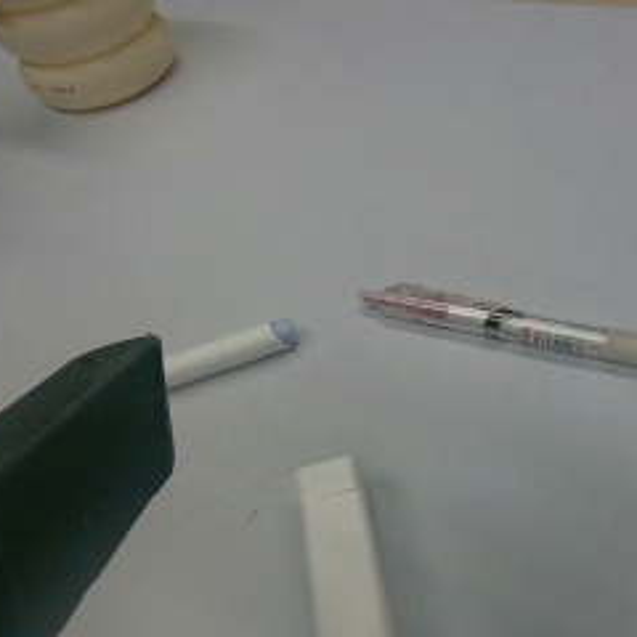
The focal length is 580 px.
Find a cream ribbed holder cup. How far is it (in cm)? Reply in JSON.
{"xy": [91, 46], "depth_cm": 35.1}
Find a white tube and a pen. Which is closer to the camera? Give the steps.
White tube: pixel (346, 582), depth ≈ 15.1 cm
Pen: pixel (412, 303), depth ≈ 22.5 cm
Depths: 15.1 < 22.5
Closer to the camera: white tube
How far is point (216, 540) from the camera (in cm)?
18.4
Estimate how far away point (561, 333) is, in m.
0.20
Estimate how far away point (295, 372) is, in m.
0.22
